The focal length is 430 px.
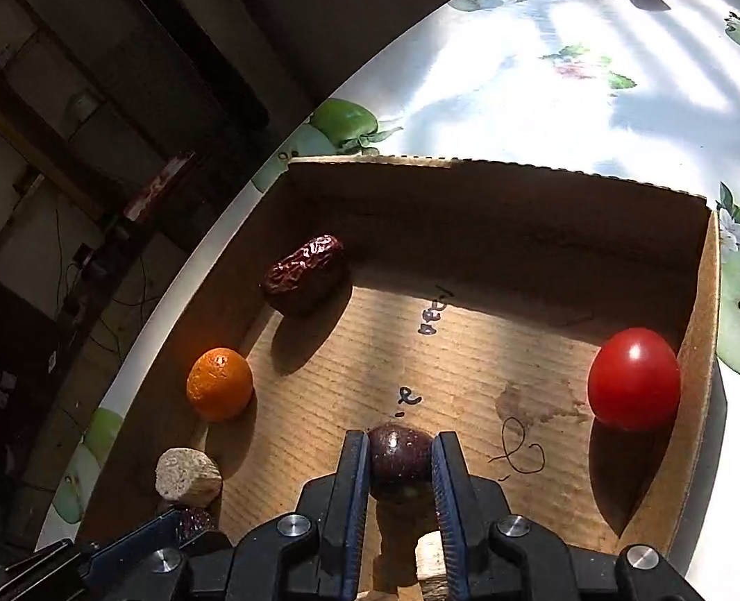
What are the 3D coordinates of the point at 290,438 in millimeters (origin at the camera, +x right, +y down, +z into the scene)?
(-33, 57, 168)

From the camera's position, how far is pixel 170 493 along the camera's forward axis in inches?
6.13

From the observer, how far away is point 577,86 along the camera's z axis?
0.215m

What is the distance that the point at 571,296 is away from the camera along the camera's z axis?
0.144 m

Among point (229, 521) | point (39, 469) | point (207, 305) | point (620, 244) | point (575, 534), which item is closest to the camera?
point (575, 534)

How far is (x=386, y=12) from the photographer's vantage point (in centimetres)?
128.0

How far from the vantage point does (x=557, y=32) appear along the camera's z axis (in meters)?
0.261

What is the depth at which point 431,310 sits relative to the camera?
0.169m

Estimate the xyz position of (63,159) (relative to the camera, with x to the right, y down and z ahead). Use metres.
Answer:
(-1.277, -0.608, 1.367)

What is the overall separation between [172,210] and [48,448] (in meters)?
1.058

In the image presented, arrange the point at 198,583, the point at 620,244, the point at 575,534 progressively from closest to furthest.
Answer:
1. the point at 198,583
2. the point at 575,534
3. the point at 620,244

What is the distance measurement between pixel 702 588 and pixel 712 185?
16.3 cm

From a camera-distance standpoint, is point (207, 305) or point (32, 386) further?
point (32, 386)

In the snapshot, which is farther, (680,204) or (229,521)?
(229,521)

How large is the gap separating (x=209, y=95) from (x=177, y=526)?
6.049 ft

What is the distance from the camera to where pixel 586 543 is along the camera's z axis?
10.1 centimetres

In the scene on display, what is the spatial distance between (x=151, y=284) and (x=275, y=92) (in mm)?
939

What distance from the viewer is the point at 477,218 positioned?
17.1 centimetres

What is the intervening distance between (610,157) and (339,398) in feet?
0.555

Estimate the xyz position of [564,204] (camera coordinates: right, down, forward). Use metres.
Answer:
(0.069, -0.036, 0.140)

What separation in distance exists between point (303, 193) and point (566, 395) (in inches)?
6.58

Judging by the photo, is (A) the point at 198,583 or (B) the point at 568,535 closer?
(A) the point at 198,583

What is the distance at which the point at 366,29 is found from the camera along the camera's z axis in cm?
139.8
